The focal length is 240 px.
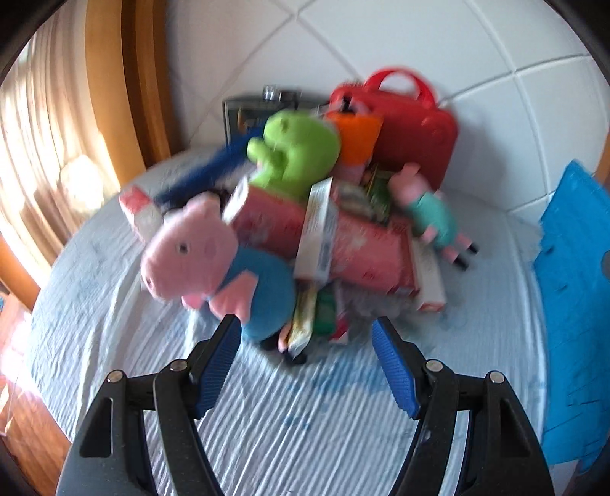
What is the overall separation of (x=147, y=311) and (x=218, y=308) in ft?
0.537

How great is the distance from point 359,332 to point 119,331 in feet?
1.113

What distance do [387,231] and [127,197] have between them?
0.447 metres

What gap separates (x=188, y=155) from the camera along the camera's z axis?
623mm

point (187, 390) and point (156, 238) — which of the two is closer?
point (187, 390)

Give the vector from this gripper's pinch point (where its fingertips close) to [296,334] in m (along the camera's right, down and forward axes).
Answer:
(-0.008, 0.044, 0.104)

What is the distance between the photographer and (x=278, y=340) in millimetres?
258

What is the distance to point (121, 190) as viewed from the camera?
0.498 metres

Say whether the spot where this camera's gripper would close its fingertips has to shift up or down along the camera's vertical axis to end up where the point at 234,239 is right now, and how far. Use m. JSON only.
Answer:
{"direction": "up", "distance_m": 0.054}

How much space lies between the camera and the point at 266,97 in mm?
457

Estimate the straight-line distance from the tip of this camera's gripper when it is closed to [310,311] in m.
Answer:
0.121

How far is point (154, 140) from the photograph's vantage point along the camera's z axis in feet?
1.966

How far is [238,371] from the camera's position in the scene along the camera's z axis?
0.798ft

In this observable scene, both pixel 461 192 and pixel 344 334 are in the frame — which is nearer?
pixel 344 334

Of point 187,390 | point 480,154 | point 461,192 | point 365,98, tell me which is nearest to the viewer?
point 187,390

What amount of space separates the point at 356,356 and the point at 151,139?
0.848 m

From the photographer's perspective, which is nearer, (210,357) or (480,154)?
(210,357)

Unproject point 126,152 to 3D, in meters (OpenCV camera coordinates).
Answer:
(-0.627, -0.373, 0.590)

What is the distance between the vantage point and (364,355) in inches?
10.35

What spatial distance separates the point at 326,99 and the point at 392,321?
1.767ft

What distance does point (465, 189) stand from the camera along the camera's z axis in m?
0.543

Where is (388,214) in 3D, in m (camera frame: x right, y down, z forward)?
(0.146, -0.074, 0.384)

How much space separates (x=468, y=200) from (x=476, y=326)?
40.7 cm

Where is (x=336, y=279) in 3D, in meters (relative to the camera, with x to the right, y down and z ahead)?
(0.043, 0.029, 0.314)

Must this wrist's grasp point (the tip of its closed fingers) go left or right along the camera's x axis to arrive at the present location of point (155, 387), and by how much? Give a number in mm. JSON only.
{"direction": "left", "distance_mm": 50}

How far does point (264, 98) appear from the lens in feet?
1.516

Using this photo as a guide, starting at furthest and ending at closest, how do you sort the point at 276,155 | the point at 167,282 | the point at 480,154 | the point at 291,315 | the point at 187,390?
the point at 480,154 → the point at 276,155 → the point at 291,315 → the point at 167,282 → the point at 187,390
